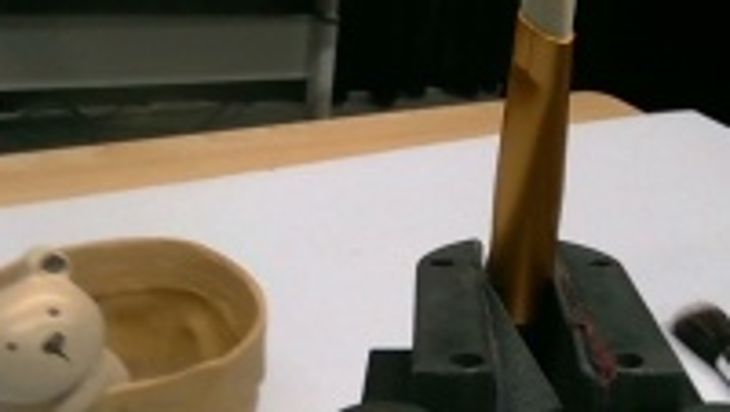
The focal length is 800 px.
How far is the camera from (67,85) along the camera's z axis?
1680 millimetres

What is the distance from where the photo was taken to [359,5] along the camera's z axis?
7.231 feet

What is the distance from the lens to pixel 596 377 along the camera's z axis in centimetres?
7.5

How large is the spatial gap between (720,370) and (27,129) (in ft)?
6.19

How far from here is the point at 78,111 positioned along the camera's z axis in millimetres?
2062

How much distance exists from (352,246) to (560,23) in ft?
1.04

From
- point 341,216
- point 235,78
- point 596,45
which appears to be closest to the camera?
point 341,216

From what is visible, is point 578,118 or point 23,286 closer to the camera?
point 23,286

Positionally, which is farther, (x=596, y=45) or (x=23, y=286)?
(x=596, y=45)

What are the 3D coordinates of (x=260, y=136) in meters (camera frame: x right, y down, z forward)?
(-0.069, -0.046, 0.552)

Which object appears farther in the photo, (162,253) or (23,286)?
(162,253)

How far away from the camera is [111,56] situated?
1703 millimetres

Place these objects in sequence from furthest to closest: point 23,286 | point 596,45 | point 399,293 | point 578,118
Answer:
point 596,45, point 578,118, point 399,293, point 23,286

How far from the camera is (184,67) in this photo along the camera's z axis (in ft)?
5.89

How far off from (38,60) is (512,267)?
66.59 inches

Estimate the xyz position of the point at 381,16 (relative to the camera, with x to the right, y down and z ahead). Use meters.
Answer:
(0.052, -0.517, 2.228)

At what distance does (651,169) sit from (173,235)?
0.33 metres

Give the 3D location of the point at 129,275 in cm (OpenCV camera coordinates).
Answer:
(-6.9, 2.1, 24.2)

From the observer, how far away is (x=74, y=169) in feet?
1.56

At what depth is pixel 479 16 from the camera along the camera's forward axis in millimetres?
2409

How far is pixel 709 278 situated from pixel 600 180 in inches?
4.58

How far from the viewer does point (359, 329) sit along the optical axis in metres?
0.34

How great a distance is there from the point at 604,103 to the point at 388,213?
0.36 m
